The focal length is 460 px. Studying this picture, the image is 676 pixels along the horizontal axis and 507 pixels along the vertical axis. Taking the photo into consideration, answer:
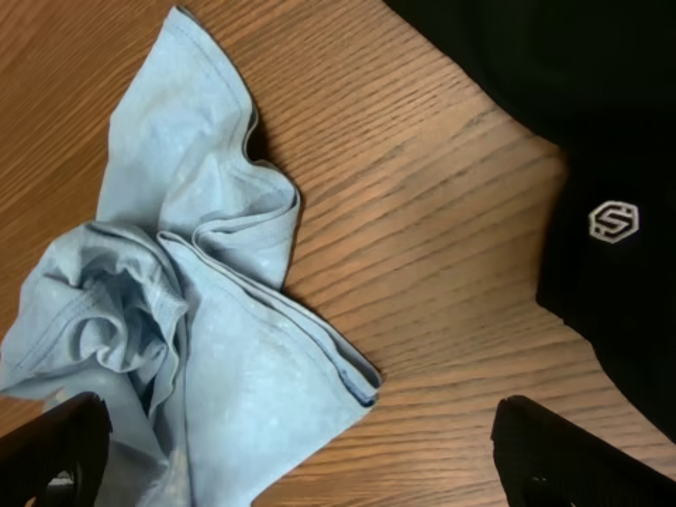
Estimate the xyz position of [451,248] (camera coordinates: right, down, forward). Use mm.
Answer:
(58, -3, 244)

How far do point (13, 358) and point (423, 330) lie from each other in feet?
0.780

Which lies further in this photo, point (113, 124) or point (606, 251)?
point (113, 124)

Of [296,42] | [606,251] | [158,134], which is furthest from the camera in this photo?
[158,134]

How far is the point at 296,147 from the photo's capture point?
0.258 m

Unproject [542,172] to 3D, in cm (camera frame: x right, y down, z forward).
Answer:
(9.6, -3.8, 22.3)

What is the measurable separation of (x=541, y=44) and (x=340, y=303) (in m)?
0.161

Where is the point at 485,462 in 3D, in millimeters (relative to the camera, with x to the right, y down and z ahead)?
(82, 117, 263)

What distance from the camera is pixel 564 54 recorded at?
18.2 cm

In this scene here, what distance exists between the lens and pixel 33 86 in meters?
0.309

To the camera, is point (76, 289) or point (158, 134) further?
point (158, 134)

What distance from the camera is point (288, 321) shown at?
0.281 meters

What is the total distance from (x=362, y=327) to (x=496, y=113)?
13.4 centimetres

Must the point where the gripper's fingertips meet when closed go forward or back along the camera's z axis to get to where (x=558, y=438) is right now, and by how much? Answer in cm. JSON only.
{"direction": "back", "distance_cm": 1.9}

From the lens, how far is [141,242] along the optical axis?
0.266 metres

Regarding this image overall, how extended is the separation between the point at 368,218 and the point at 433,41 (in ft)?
0.305

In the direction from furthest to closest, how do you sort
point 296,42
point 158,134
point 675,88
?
1. point 158,134
2. point 296,42
3. point 675,88

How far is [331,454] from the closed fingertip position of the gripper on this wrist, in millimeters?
222

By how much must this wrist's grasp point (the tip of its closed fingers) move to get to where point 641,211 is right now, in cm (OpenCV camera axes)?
(12.9, -5.1, 9.7)

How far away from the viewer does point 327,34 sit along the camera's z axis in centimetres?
23.9

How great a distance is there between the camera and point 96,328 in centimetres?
25.7

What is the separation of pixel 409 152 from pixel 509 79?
2.37 inches

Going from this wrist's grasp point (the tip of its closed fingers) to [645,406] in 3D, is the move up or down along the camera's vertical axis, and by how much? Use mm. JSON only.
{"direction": "down", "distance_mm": 37}

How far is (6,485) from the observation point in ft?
0.196

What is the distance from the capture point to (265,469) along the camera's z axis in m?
0.315

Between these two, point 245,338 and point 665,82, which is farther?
point 245,338

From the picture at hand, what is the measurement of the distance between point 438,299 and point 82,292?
199mm
